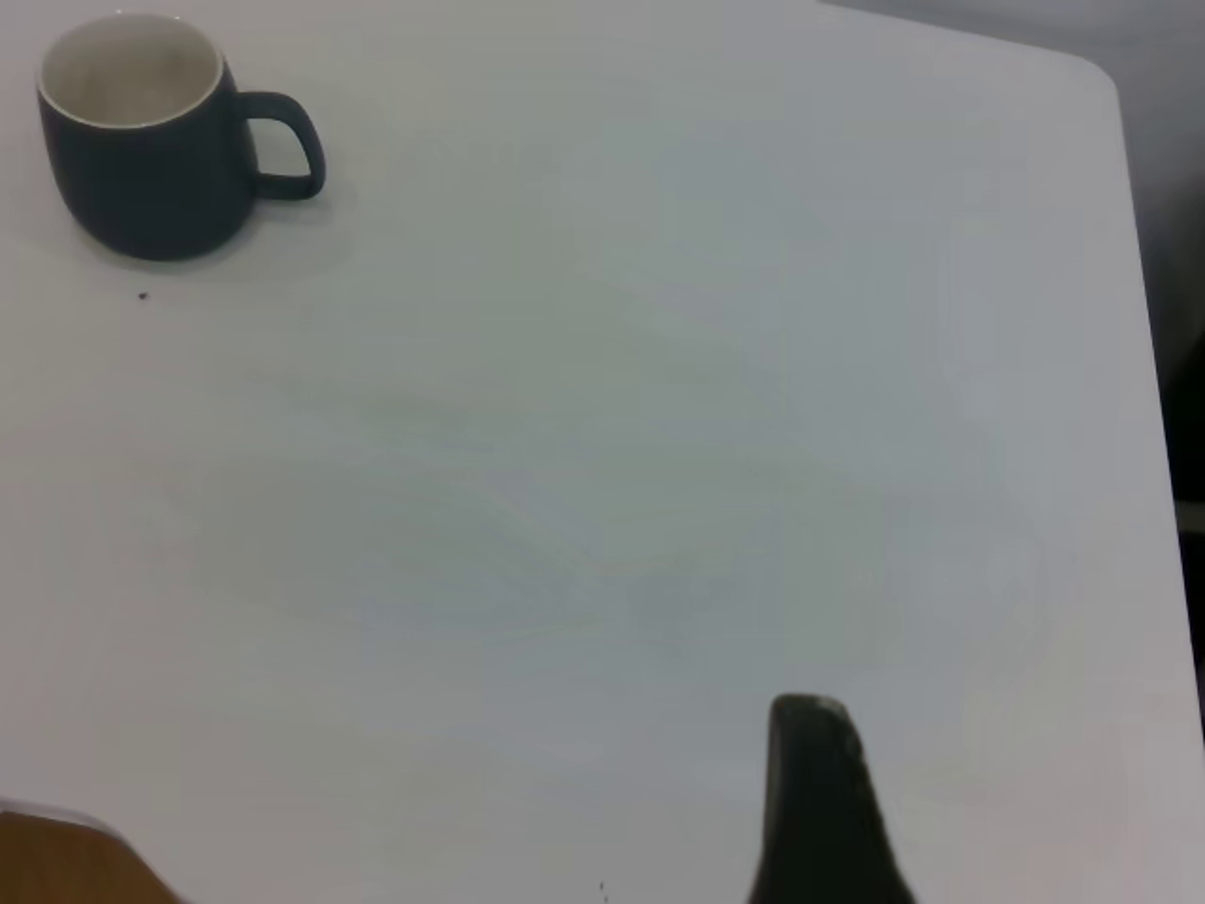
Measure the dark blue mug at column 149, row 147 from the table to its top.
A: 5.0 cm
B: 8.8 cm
B
